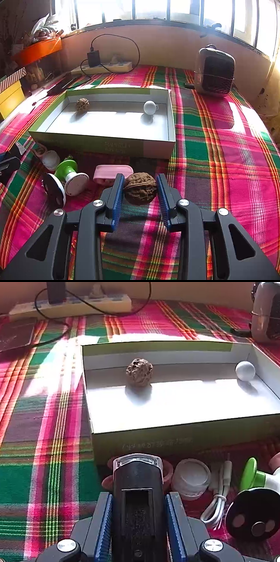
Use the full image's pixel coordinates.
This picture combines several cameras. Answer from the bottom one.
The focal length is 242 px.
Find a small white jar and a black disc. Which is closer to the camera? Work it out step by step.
Small white jar: pixel (191, 478), depth ~ 16.5 cm
Black disc: pixel (256, 519), depth ~ 14.5 cm
Compare the depths: 14.5 < 16.5
Closer to the camera: black disc
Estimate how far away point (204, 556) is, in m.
0.074
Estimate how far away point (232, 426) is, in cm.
19.1
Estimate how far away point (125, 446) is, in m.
0.176
